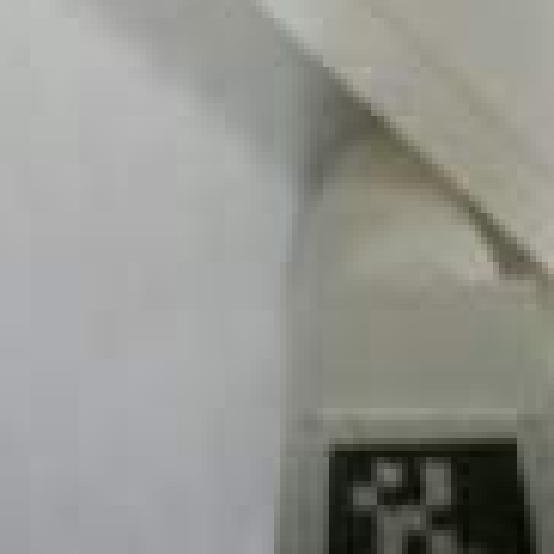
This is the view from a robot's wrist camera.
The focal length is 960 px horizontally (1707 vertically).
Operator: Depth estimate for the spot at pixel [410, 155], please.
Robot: 14.2 cm
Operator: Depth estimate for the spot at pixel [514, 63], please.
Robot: 12.9 cm
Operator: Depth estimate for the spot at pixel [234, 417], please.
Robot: 16.4 cm
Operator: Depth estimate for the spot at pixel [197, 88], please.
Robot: 15.4 cm
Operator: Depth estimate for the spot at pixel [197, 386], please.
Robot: 16.3 cm
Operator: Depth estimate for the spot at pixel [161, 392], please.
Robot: 16.3 cm
